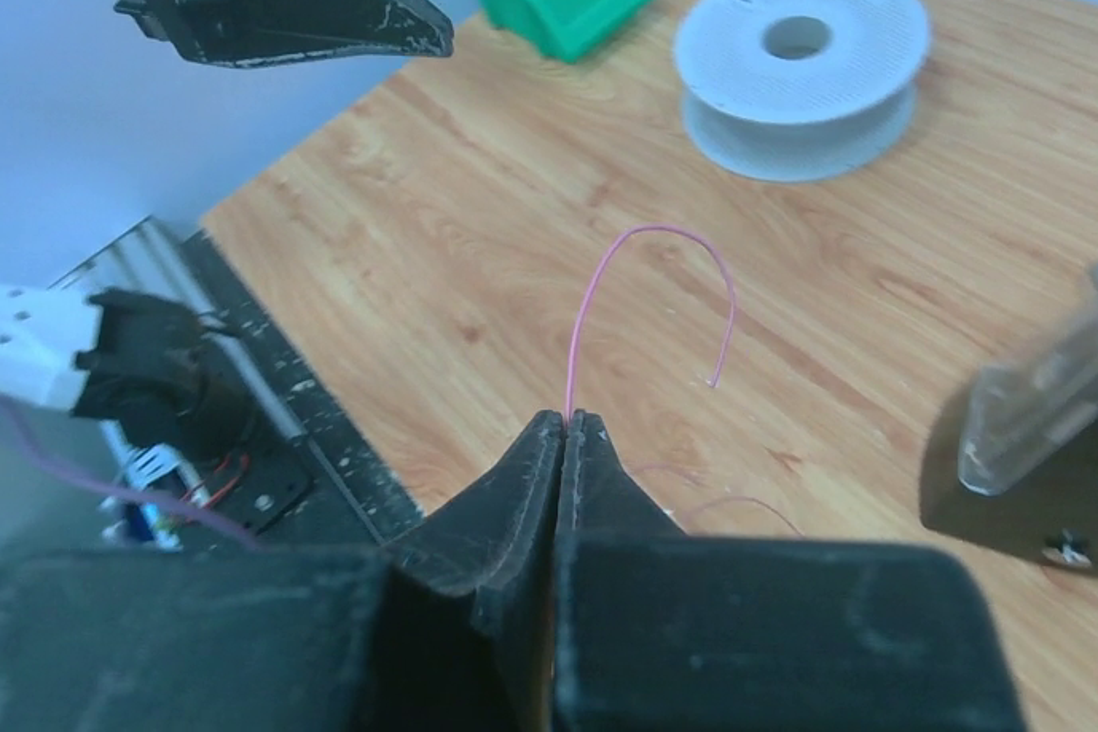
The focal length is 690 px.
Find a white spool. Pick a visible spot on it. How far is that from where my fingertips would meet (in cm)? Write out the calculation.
Where the fingertips would meet: at (558, 428), depth ≈ 14.9 cm
White spool: at (802, 48), depth ≈ 57.5 cm
Forward = object depth - fingertip depth = 57.5 - 14.9 = 42.6 cm
Right of the fingertips ≈ 18.9 cm
Down from the fingertips ≈ -26.9 cm
Distance = √(forward² + right² + down²) = √(42.6² + 18.9² + (-26.9)²) = 53.8 cm
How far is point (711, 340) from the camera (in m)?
0.51
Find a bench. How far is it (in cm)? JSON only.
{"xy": [905, 270], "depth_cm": 50.3}
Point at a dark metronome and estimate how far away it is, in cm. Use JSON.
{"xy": [1089, 421], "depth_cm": 28.4}
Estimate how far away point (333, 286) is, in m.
0.61
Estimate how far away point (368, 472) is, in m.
0.52
